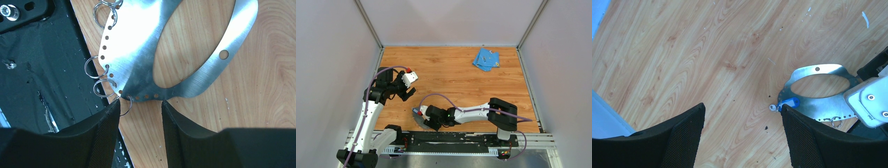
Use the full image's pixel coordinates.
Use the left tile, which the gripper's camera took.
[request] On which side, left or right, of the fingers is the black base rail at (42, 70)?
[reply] Left.
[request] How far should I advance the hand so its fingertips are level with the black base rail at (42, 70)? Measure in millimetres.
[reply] 29 mm.
